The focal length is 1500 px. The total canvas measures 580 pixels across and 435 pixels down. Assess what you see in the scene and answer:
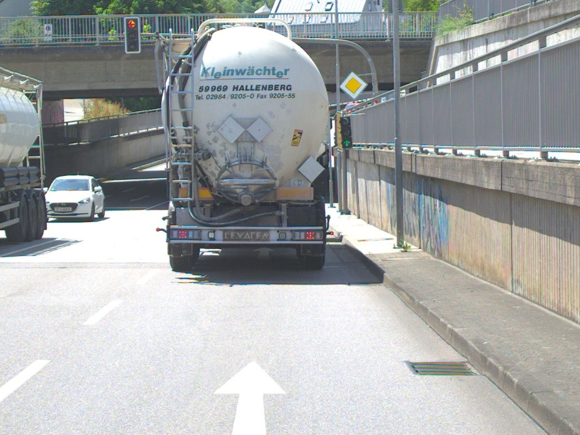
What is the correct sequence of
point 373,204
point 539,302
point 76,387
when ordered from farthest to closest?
1. point 373,204
2. point 539,302
3. point 76,387

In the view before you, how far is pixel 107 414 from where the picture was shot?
9.67 m

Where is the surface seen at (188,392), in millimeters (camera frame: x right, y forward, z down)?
(-719, 10663, 1233)

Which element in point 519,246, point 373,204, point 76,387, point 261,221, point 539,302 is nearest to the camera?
point 76,387

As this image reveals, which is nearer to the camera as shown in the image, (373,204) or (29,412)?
(29,412)

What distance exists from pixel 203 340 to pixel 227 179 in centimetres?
808

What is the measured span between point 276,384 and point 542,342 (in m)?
2.49

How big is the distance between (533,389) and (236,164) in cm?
1217

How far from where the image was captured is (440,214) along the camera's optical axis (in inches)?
1010

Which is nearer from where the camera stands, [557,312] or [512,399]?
[512,399]

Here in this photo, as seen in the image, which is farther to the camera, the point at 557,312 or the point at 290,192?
the point at 290,192

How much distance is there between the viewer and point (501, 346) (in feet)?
40.4

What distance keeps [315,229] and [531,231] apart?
5.73 m

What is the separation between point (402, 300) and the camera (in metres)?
18.5

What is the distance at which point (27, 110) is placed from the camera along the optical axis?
32928 millimetres

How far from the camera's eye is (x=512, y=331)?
13.3 meters

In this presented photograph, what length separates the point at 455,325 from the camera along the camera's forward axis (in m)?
14.3

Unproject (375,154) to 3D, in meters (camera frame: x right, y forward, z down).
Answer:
(2.34, 40.91, -1.70)

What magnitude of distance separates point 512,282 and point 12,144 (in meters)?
16.1

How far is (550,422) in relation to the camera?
30.1ft

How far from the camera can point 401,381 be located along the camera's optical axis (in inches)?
441

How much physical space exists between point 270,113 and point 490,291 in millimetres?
5287

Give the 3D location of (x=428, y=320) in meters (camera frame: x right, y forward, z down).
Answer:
(1.47, 15.96, 1.09)
